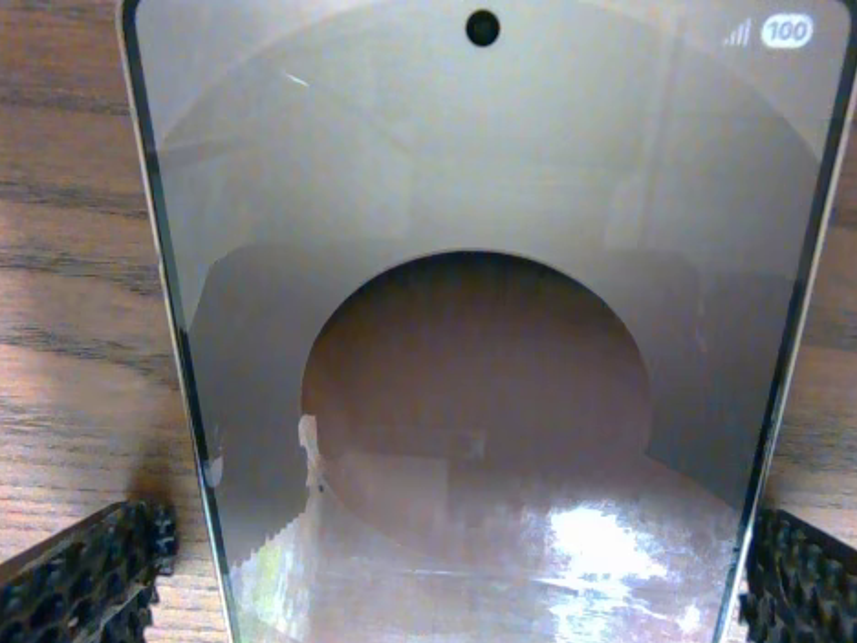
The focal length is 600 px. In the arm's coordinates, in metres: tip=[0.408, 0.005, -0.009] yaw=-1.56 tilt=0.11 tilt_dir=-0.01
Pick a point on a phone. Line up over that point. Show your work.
Phone: pixel (491, 193)
Spot straight below the gripper: (460, 541)
Error right in the picture ≈ 0.004 m
Error up in the picture ≈ 0.055 m
Picture right, in the arm's axes = (cos(yaw), sin(yaw)) = (cos(-1.56), sin(-1.56)) = (0.011, -1.000)
Picture up, in the arm's axes = (-sin(yaw), cos(yaw)) = (1.000, 0.011)
Move = error right × picture right + error up × picture up = 0.004 × (0.011, -1.000) + 0.055 × (1.000, 0.011) = (0.055, -0.003) m
Target = tip + move = (0.408, 0.005) + (0.055, -0.003) = (0.463, 0.002) m
Length of the move = √(0.055² + (-0.003)²) = 0.055 m
Lined up before the move (within 0.02 m)? 0.055 ≥ 0.02, so no
